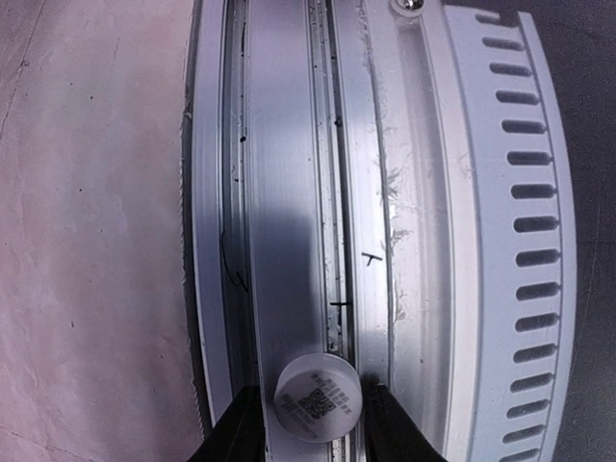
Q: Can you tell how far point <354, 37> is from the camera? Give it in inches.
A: Estimated at 3.9 inches.
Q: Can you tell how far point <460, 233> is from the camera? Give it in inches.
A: Estimated at 3.7 inches.
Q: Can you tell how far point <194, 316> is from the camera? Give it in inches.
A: Estimated at 4.0 inches.
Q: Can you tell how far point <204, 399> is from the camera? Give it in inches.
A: Estimated at 4.0 inches.
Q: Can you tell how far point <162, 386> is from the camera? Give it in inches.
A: Estimated at 4.0 inches.
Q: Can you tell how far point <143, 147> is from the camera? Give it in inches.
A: Estimated at 4.1 inches.
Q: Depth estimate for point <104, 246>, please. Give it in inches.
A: 4.1 inches.
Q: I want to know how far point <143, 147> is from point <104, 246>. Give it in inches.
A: I'd say 1.5 inches.
